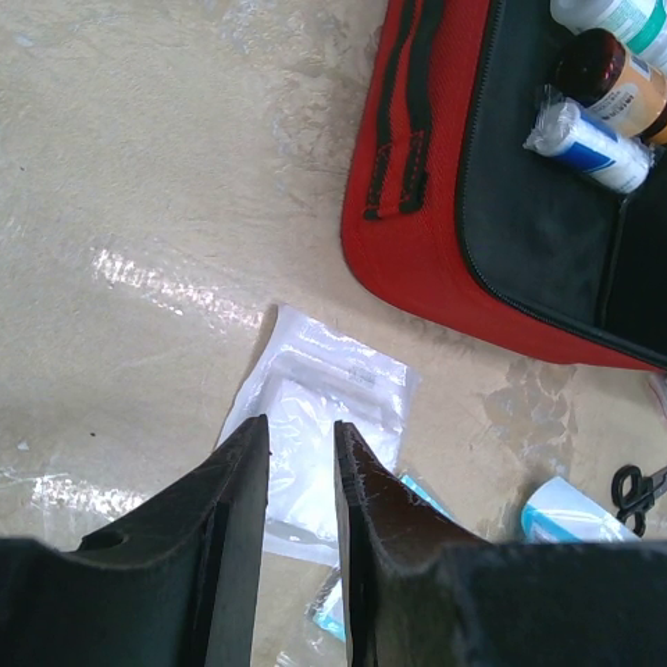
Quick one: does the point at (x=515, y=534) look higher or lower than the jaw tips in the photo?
lower
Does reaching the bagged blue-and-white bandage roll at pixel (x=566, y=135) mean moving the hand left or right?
right
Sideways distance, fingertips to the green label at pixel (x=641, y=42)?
20.1 centimetres right
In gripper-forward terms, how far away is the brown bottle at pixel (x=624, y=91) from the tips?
around 23.3 centimetres
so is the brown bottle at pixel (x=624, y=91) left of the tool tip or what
no
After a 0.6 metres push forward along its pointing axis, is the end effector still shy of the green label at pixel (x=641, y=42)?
no
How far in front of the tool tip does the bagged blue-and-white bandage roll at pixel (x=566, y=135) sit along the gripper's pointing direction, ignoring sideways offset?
around 20.9 centimetres
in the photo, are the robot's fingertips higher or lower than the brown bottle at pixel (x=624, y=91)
lower
